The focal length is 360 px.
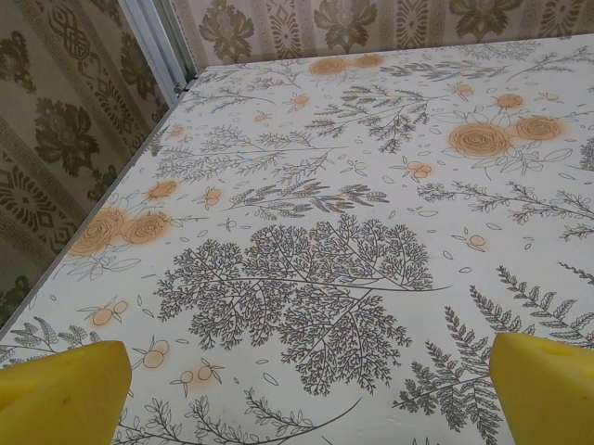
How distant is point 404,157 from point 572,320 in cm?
14.0

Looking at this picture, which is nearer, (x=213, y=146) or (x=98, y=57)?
(x=213, y=146)

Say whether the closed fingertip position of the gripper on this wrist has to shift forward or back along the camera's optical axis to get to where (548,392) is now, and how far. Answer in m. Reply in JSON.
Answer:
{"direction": "back", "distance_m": 0.022}

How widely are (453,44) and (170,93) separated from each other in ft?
1.124

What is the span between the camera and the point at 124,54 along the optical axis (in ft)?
1.303

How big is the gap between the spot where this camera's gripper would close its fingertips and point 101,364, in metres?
0.049

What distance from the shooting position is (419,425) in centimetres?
14.4

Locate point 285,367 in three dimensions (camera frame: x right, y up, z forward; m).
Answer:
(-0.007, -0.068, 0.169)

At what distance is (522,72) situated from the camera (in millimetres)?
302

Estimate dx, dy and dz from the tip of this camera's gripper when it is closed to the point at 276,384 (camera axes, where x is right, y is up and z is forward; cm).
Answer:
(-1.3, -4.0, 7.1)

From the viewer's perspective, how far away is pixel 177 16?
16.79 inches

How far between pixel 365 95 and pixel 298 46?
159 mm

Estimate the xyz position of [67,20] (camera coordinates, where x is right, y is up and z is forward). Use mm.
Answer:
(-213, 185, 327)

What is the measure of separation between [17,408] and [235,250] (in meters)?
0.162

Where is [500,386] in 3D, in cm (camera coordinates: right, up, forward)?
(5.0, -4.1, 8.9)

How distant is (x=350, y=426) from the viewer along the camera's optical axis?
14.8cm

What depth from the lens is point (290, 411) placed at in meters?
0.156

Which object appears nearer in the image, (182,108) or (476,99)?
(476,99)

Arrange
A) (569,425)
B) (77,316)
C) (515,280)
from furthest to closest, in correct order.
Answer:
1. (77,316)
2. (515,280)
3. (569,425)

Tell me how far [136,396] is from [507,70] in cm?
36.1

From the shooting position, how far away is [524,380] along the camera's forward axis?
79mm

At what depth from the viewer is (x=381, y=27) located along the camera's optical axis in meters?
0.395

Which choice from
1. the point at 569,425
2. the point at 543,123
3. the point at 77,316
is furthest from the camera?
the point at 543,123

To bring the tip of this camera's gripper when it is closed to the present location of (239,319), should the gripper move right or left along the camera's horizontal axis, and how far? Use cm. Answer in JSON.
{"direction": "left", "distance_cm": 3.4}

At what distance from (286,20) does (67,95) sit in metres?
0.242

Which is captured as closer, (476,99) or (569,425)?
(569,425)

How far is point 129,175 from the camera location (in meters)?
0.299
